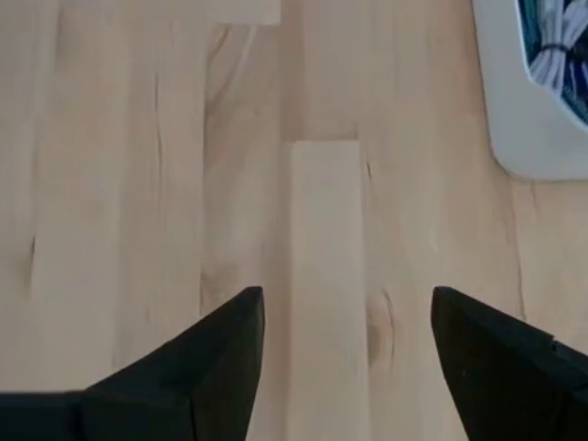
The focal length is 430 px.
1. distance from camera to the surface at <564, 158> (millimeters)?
I'd say 219 millimeters.
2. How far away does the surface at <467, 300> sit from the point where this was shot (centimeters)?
Estimated at 9.4 centimeters.
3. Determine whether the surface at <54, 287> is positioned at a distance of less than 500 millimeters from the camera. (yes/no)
yes
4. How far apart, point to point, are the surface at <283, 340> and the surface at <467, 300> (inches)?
I'd say 6.0 inches.
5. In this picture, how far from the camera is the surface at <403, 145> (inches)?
About 10.1 inches from the camera.
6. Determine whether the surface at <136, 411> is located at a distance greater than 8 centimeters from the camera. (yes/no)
no
